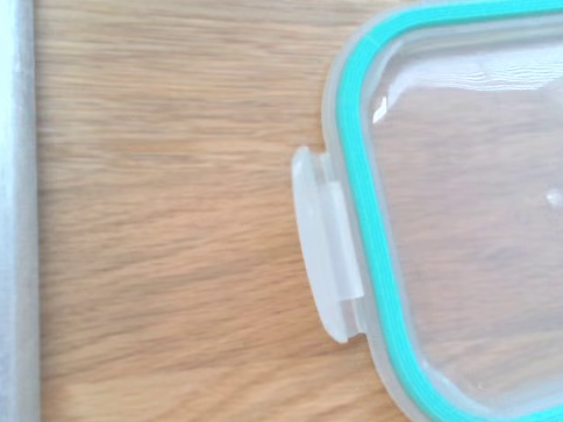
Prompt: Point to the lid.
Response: [491, 214]

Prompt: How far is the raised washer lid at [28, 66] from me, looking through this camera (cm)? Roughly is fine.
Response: can't see any raised washer lid

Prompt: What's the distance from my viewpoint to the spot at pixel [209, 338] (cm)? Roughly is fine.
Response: approx. 18 centimetres

